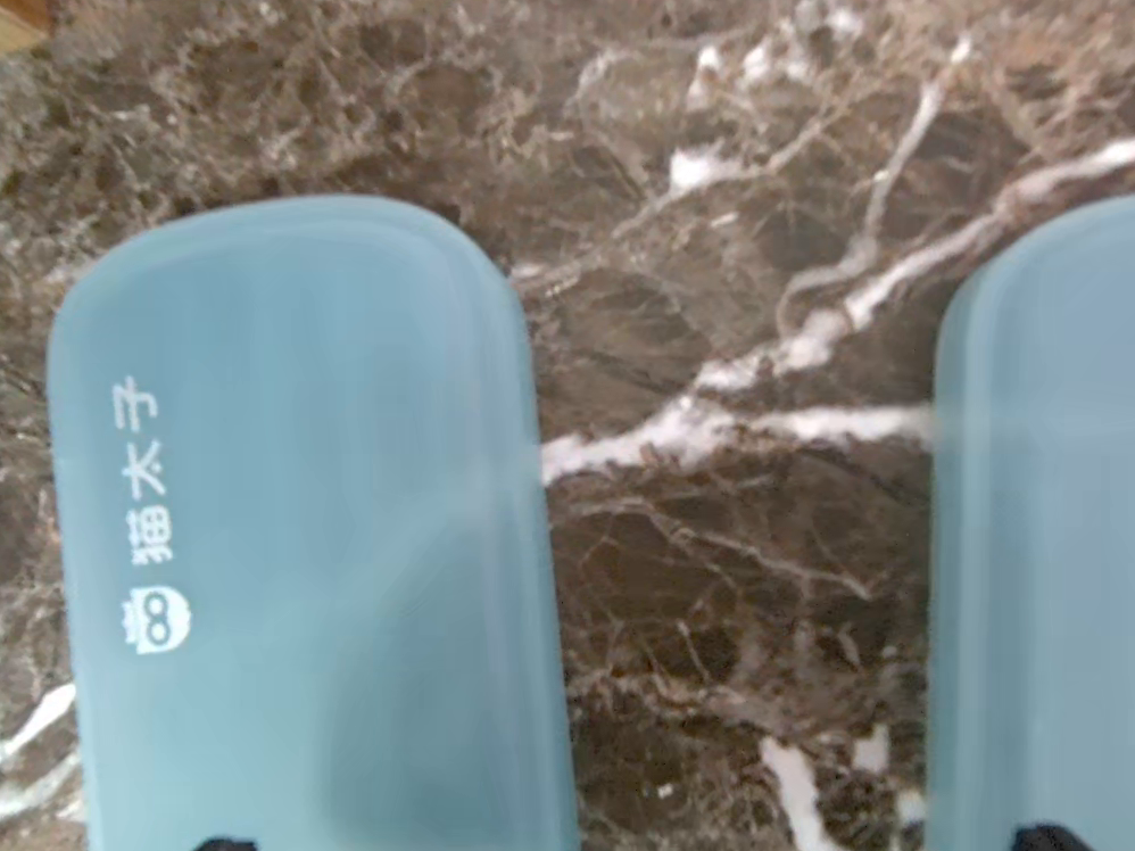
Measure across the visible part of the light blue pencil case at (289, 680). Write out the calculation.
Actual span ≈ 8.4 cm
Edge pixels: (80, 704), (557, 650)
Apparent span = √((557 − 80)² + (704 − 650)²) = 480 px
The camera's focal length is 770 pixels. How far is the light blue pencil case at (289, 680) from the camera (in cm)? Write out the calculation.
Depth = focal length × actual span ÷ apparent span = 770 × 8.4 ÷ 480 = 13.5 cm
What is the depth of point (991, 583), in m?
0.123
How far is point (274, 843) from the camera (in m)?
0.126
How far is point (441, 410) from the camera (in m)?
0.125
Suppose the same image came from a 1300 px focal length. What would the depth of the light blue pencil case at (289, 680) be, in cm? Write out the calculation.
Depth = focal length × actual span ÷ apparent span = 1300 × 8.4 ÷ 480 = 22.8 cm
